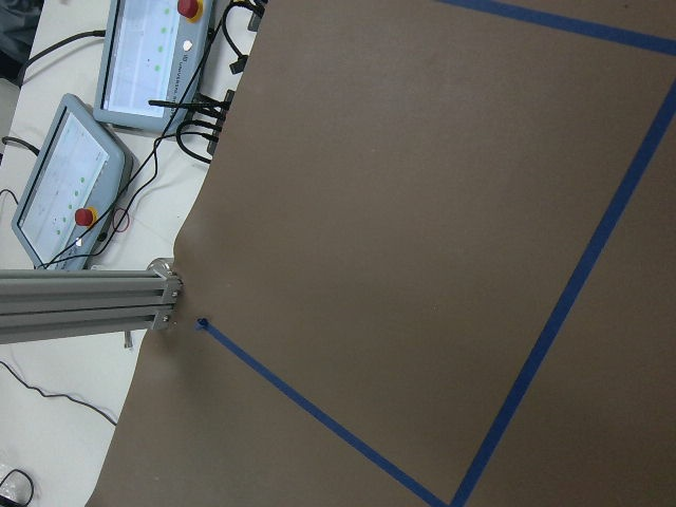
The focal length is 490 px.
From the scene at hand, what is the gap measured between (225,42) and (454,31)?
385mm

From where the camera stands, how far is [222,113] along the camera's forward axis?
67.4cm

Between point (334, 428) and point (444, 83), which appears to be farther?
point (334, 428)

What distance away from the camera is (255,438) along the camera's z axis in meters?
0.516

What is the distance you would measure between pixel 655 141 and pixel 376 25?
260mm

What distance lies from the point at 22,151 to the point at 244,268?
737 mm

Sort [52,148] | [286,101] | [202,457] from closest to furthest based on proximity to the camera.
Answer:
1. [286,101]
2. [202,457]
3. [52,148]

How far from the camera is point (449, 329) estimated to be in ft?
1.357

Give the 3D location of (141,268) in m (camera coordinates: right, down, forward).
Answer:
(-0.318, 0.027, 0.783)

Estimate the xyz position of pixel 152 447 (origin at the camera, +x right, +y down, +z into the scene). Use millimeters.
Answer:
(-228, 239, 596)

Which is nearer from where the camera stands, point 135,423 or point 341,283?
point 341,283

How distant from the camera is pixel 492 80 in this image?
0.403 metres

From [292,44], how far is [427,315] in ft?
1.023

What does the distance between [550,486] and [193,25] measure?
2.285 ft

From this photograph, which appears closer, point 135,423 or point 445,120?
point 445,120

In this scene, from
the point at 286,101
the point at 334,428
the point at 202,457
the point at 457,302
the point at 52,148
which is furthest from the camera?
the point at 52,148

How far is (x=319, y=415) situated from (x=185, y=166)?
44.2cm

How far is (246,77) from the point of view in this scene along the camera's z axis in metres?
0.542

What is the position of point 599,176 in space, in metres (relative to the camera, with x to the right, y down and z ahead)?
(0.192, -0.055, 0.360)

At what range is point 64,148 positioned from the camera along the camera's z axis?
0.849 m

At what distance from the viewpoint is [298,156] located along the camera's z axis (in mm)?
501

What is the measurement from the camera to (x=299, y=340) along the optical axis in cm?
49.2

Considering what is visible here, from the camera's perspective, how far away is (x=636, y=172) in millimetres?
348
